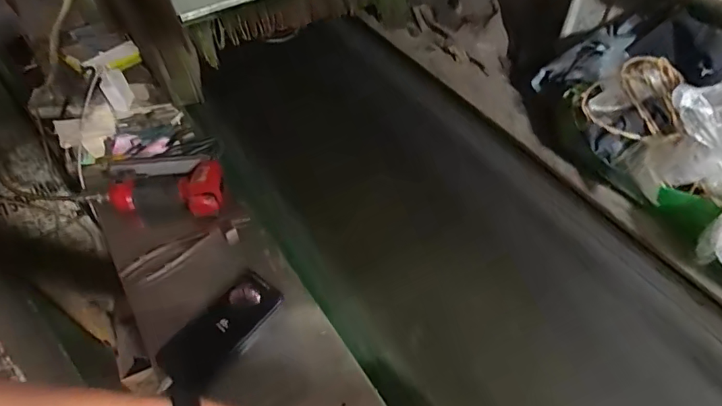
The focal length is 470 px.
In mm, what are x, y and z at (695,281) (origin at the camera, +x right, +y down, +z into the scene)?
(474, 110, 665)

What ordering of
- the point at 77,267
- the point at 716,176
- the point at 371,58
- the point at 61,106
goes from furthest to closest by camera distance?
the point at 371,58, the point at 77,267, the point at 61,106, the point at 716,176

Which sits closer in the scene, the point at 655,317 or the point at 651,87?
the point at 655,317

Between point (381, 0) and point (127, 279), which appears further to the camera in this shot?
point (381, 0)

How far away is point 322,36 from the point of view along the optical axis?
1.264 meters

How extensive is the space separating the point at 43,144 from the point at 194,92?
0.368 m

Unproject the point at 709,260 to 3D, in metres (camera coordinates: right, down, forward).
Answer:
(0.474, 0.078, 0.639)

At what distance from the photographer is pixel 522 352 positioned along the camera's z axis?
651 millimetres

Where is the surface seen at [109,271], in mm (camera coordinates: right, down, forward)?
(-655, 179, 1225)

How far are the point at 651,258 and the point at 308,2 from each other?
0.849m

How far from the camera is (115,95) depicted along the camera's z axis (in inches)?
39.30

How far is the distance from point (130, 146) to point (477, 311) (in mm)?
772

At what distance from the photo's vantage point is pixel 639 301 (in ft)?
2.107

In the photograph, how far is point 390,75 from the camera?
1512mm

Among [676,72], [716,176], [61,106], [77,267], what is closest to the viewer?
[716,176]

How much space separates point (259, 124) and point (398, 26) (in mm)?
529

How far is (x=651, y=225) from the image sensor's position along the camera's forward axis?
0.710m

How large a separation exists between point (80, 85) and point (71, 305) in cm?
57.6

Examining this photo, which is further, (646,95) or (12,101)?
(12,101)

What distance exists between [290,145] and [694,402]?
1357 millimetres

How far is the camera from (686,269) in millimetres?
681

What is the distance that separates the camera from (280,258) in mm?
758

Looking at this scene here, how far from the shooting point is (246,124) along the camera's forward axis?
4.891ft
